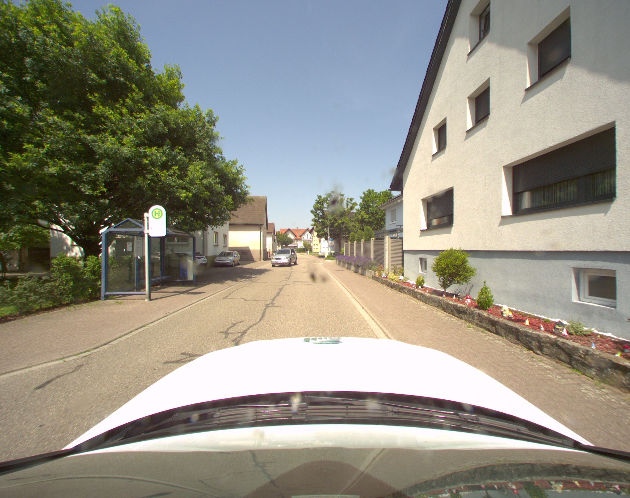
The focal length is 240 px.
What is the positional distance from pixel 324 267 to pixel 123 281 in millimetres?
14053

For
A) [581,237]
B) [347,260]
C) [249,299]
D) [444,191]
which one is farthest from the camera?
[347,260]

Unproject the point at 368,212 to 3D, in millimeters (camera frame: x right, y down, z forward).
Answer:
(8077, -5707, 38949)

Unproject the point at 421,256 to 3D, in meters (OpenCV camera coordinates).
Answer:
(4.10, 0.37, 9.47)

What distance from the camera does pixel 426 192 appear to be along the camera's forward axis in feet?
29.6

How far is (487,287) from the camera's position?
20.2 ft

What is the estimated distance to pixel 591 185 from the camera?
427 centimetres

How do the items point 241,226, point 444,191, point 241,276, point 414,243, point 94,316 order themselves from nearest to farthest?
point 94,316
point 444,191
point 414,243
point 241,276
point 241,226

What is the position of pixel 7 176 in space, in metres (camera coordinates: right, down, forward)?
(-9.23, -2.09, 6.98)

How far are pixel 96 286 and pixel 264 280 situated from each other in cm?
656

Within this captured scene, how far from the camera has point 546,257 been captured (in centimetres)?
470

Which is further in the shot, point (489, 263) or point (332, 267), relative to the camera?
point (332, 267)

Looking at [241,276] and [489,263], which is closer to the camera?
[489,263]

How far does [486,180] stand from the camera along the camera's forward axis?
6.14m

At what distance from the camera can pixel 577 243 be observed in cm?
415

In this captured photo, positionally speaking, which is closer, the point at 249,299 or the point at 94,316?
the point at 94,316

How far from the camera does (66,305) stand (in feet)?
21.9

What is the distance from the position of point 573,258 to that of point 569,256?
0.23 ft

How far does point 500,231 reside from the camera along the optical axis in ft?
18.9

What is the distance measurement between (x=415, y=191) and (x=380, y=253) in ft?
12.5

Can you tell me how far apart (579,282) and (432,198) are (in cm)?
545

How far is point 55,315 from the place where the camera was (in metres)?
5.71

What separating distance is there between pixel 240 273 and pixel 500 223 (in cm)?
1447
